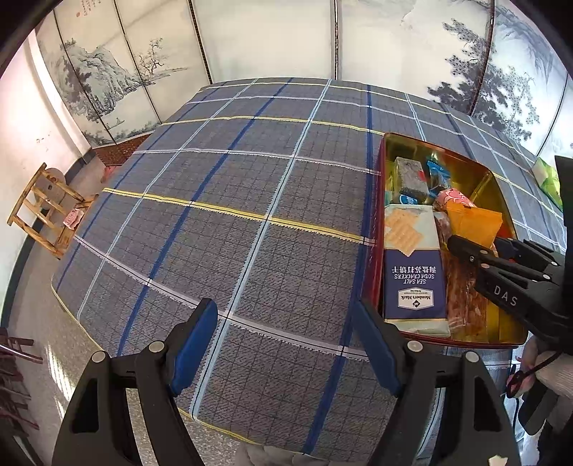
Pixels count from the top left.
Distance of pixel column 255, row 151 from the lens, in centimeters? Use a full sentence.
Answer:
The depth of pixel column 255, row 151 is 30 cm.
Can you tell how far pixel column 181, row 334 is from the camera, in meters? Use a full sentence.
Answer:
The distance between the lens and pixel column 181, row 334 is 0.08 m.
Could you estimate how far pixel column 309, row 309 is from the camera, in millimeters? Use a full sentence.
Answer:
Pixel column 309, row 309 has a depth from the camera of 183 mm.
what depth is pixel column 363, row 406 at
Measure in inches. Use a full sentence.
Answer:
Pixel column 363, row 406 is at a depth of 5 in.
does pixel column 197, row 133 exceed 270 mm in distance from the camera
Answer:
yes
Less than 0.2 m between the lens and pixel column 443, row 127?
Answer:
no
